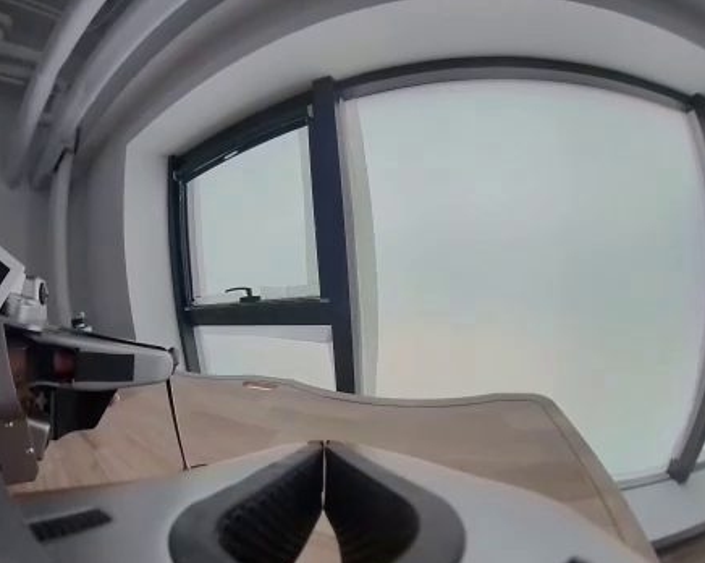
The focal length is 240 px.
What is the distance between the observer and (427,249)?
85.7 cm

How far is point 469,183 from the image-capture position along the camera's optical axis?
80.9 centimetres

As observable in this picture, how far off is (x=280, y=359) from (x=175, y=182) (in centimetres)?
112.2

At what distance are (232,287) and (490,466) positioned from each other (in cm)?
117.9

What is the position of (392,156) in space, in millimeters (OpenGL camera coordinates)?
(151, 467, -886)

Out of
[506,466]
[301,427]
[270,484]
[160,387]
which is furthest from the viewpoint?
[160,387]

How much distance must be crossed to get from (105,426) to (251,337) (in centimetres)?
75.0

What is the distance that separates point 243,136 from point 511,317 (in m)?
1.315

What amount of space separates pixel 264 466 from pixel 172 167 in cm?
158.5

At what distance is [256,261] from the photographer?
106.2cm

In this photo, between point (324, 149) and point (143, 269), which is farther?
point (143, 269)

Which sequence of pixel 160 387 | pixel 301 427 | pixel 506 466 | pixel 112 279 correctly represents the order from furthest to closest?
1. pixel 112 279
2. pixel 160 387
3. pixel 301 427
4. pixel 506 466

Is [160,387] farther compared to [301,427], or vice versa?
[160,387]

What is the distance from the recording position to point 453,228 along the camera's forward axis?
829mm

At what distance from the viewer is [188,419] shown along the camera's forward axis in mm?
390

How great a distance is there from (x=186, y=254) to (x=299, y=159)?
77.0cm

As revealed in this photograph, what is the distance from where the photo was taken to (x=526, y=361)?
75.5cm

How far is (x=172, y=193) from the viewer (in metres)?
1.108

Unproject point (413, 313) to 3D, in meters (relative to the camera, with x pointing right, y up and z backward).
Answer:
(0.220, -0.110, -0.872)

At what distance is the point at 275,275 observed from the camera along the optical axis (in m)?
1.038

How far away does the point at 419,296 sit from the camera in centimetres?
86.5

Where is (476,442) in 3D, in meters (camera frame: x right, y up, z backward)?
(0.199, -0.239, -0.310)

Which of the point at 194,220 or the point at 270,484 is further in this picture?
the point at 194,220
